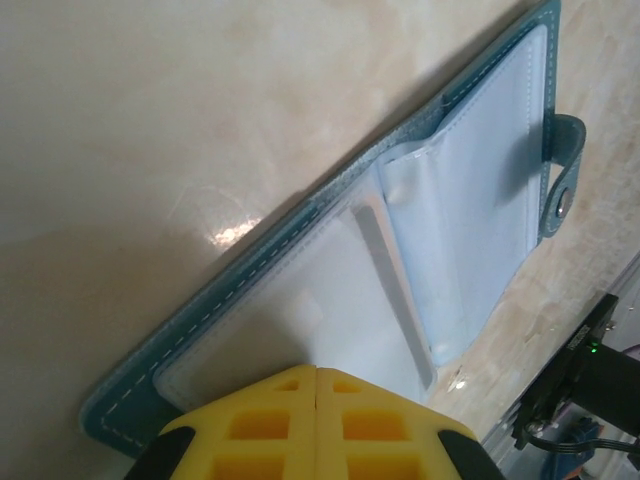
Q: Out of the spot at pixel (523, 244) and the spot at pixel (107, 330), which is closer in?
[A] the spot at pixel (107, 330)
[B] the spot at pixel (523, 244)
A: [A] the spot at pixel (107, 330)
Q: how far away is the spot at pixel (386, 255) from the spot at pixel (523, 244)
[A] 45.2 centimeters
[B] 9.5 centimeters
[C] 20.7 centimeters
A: [B] 9.5 centimeters
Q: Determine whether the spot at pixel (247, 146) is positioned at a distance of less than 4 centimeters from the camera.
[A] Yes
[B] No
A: [B] No
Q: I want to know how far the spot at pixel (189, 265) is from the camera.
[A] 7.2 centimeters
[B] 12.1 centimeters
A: [A] 7.2 centimeters
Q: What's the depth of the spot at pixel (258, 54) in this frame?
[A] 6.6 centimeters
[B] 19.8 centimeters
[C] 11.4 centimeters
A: [A] 6.6 centimeters
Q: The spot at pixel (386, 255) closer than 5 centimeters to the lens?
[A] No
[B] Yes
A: [A] No
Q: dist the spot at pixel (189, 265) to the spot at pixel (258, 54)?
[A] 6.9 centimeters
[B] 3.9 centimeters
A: [B] 3.9 centimeters
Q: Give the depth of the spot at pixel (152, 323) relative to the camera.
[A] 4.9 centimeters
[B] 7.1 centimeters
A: [B] 7.1 centimeters
